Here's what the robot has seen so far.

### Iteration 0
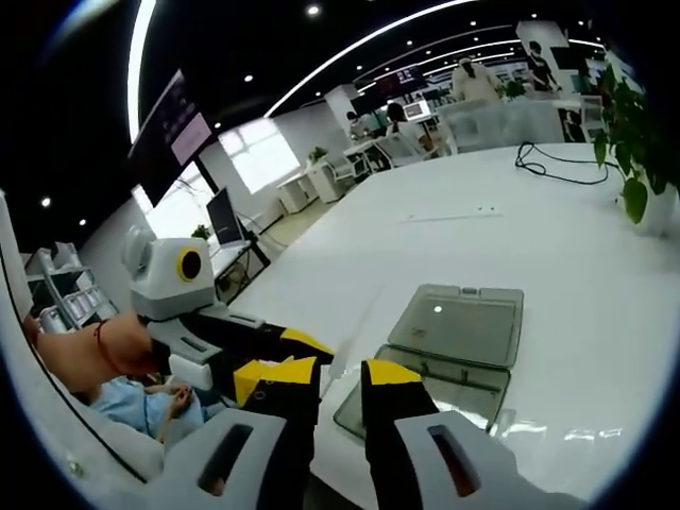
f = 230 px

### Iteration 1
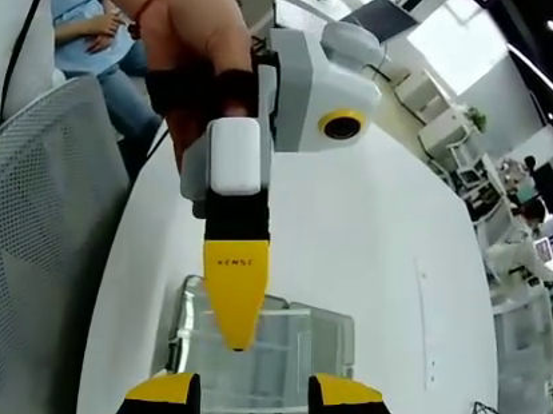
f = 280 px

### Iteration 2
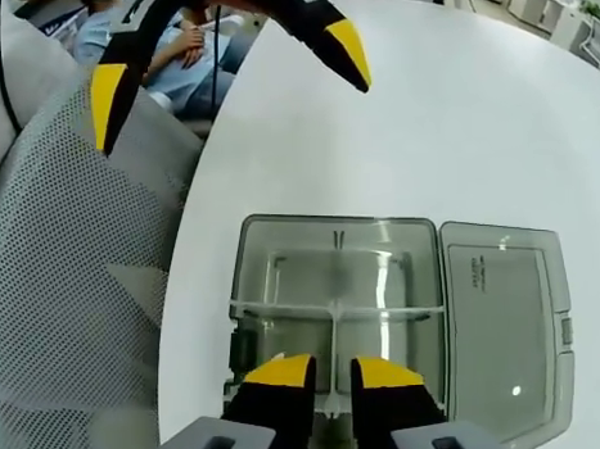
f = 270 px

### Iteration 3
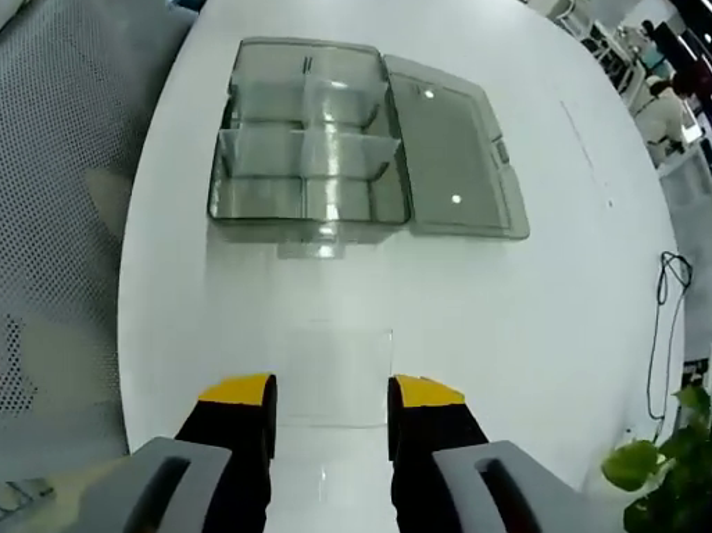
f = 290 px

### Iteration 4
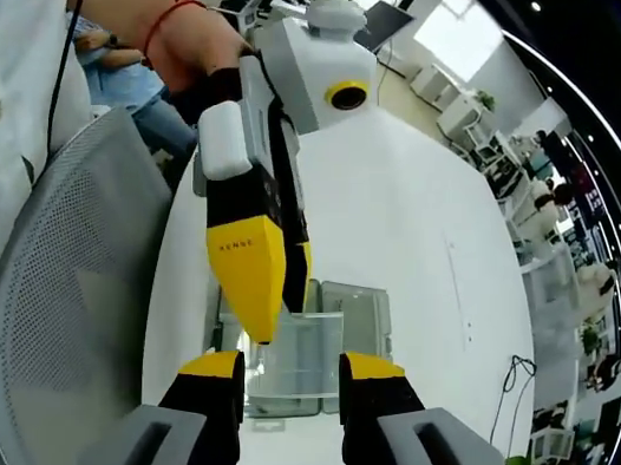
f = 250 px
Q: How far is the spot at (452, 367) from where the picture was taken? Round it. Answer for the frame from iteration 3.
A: around 0.20 m
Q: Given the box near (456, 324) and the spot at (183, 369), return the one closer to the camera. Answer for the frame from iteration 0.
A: the spot at (183, 369)
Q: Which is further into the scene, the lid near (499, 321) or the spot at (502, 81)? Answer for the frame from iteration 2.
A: the spot at (502, 81)
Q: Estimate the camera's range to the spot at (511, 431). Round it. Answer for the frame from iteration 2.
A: around 0.09 m
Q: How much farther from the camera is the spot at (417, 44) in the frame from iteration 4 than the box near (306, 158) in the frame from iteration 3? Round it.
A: 3.13 m
